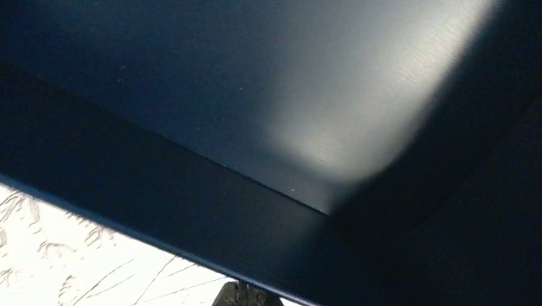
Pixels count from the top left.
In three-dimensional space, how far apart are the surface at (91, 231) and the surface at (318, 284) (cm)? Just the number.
9.3
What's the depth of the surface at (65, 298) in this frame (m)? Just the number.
0.151
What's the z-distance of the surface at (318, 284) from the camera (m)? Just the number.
0.094
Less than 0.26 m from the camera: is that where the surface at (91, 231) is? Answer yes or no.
yes
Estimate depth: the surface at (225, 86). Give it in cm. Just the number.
11.9
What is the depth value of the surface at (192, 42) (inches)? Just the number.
4.5
